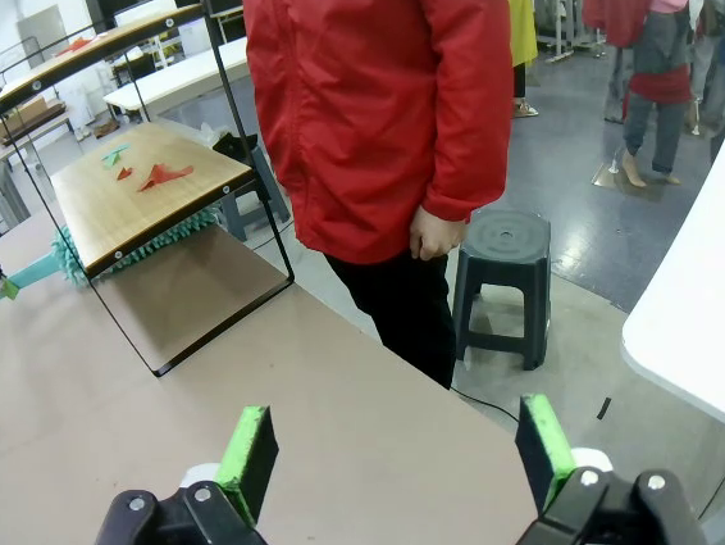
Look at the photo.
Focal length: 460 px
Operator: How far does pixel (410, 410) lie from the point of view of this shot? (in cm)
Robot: 40.8
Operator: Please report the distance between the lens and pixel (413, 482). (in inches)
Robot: 13.9
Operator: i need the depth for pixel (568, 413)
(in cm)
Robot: 121.9
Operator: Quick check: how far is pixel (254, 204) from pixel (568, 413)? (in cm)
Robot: 186.4
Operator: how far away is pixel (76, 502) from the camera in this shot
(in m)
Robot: 0.369
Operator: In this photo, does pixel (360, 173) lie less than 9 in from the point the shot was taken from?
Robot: No
